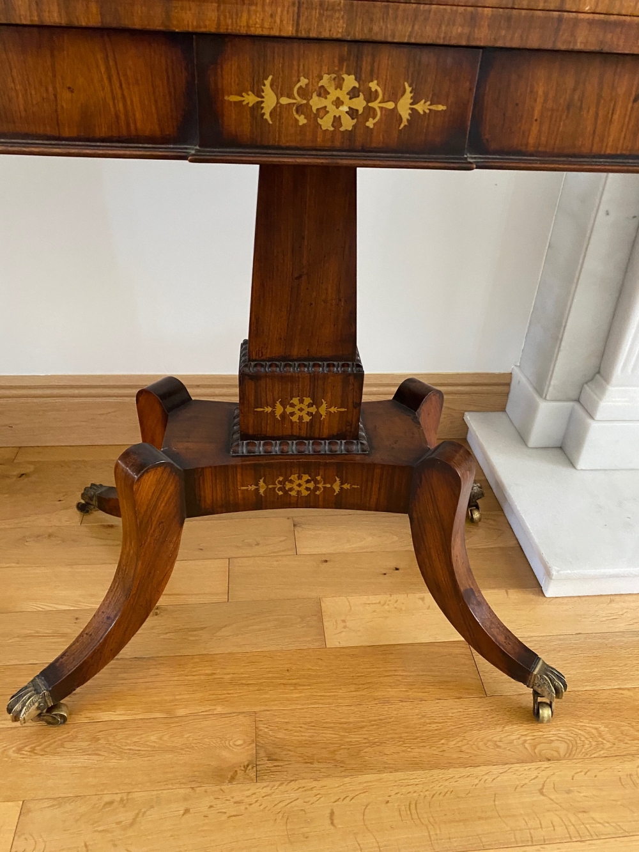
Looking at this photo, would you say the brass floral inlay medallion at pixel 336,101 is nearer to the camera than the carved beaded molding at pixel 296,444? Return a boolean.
True
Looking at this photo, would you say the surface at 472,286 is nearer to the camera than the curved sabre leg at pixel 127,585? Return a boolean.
False
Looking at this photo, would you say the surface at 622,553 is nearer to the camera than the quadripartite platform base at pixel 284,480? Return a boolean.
False
